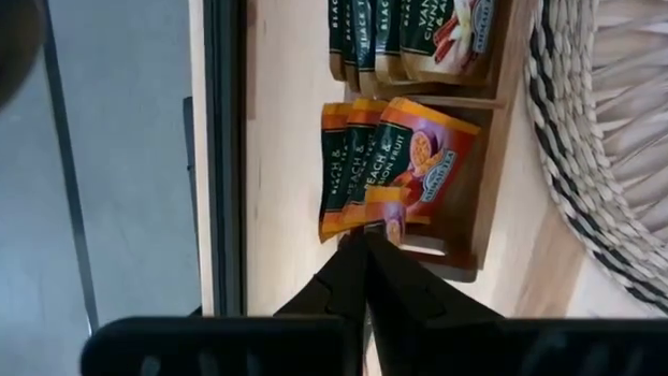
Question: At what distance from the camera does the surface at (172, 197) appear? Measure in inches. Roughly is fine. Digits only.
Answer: 54

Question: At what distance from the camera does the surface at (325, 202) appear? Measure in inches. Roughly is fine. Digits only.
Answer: 7

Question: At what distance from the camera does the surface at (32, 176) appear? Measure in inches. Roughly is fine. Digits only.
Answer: 62

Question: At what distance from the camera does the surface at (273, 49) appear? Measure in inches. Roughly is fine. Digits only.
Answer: 9

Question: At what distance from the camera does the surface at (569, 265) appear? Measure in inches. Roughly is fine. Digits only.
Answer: 8

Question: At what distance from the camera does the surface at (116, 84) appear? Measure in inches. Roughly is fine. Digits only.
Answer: 51

